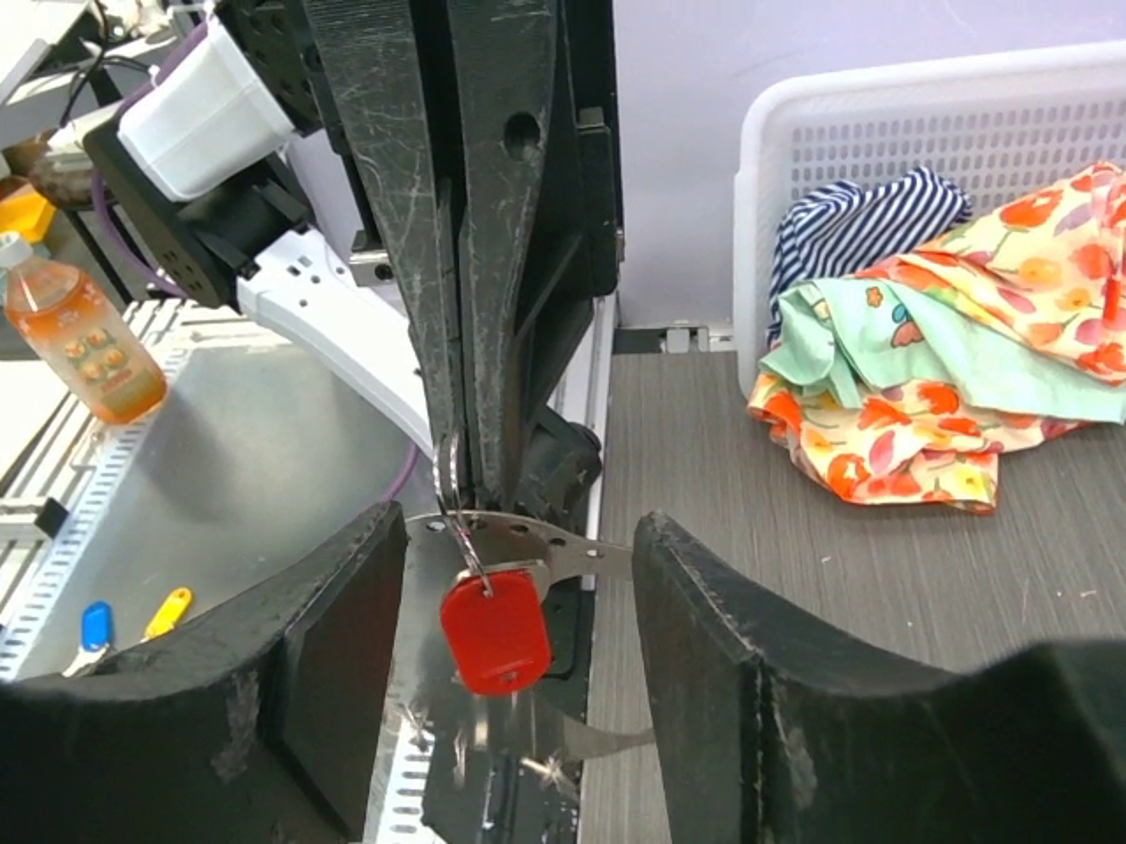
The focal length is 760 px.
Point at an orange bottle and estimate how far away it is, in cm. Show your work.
Pixel: (60, 312)
Edges: (0, 235), (142, 415)
Apparent span = sqrt((142 - 0)^2 + (415 - 235)^2) = 229 px
True span: about 20.2 cm
Depth = focal length * true span / apparent span = 760 * 20.2 / 229 = 67.0 cm
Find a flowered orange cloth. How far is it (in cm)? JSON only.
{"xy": [1075, 271], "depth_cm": 53.1}
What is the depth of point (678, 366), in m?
0.70
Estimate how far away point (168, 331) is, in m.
0.87
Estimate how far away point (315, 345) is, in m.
0.49
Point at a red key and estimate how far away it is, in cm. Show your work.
Pixel: (491, 623)
Edges: (450, 645), (544, 621)
Apparent span = sqrt((544 - 450)^2 + (645 - 621)^2) = 97 px
True span: about 2.0 cm
Depth = focal length * true span / apparent span = 760 * 2.0 / 97 = 15.7 cm
